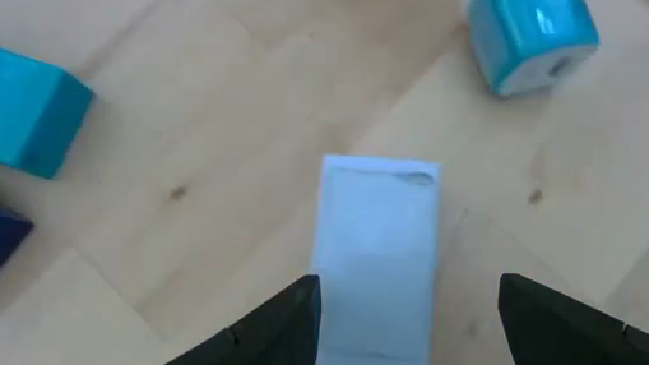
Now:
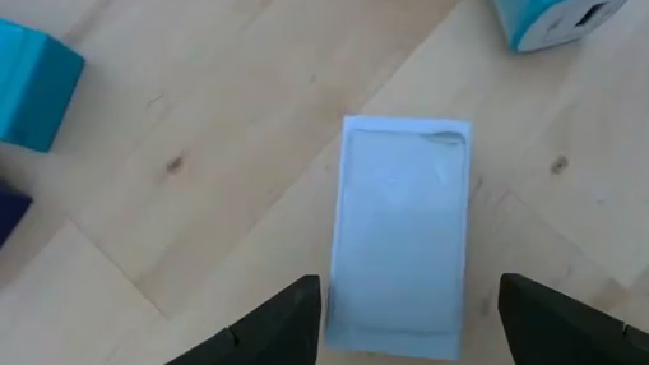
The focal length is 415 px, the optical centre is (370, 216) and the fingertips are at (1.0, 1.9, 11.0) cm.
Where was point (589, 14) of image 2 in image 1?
[559, 67]
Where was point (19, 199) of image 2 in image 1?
[22, 224]
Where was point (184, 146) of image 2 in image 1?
[186, 175]
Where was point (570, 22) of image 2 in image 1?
[543, 73]
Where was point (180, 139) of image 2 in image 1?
[183, 169]
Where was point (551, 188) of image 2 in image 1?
[529, 216]
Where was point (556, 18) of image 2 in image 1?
[531, 69]
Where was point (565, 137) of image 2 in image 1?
[540, 171]
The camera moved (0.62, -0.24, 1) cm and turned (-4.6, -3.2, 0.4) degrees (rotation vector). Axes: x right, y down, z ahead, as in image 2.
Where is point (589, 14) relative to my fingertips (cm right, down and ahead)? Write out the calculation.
Same point in image 1: (559, 67)
Lens distortion: small
Corrected for the turn = (559, 67) rotated by (4.6, 3.2, -0.4) degrees = (594, 22)
Parallax in y = 22 - 14 = 8 px, too small to triangulate
Estimated depth: about 11.8 cm
Right of the camera = (x - centre x) * depth / focal length = (589 - 370) * 11.8 / 415 = 6.2 cm
Down from the camera = (y - centre y) * depth / focal length = (14 - 216) * 11.8 / 415 = -5.7 cm
From the fingertips = (right, down, depth) - fingertips = (6.2, -5.7, 11.8) - (1.0, 1.9, 11.0) = (5.2, -7.6, 0.8) cm
Would the fingertips close on that exact spot? no
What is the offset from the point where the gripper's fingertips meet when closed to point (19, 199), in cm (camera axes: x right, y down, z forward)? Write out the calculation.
Same point in image 1: (22, 224)
Lens distortion: small
Corrected for the turn = (22, 224) rotated by (4.6, 3.2, -0.4) degrees = (59, 193)
Parallax in x = 59 - 19 = 40 px
Pixels from centre = 59 - 370 = -311 px
Depth = (focal length * move right - pixels from centre * move ahead) / parallax = (415 * 0.62 - (-311) * 1) / 40 = (257.3 - (-311)) / 40 = 568.3 / 40 = 14.2 cm
Right of the camera: about -12.2 cm
Down from the camera: about -0.6 cm
From the fingertips = (right, down, depth) - fingertips = (-12.2, -0.6, 14.2) - (1.0, 1.9, 11.0) = (-13.2, -2.5, 3.2) cm
Would the fingertips close on that exact spot? no
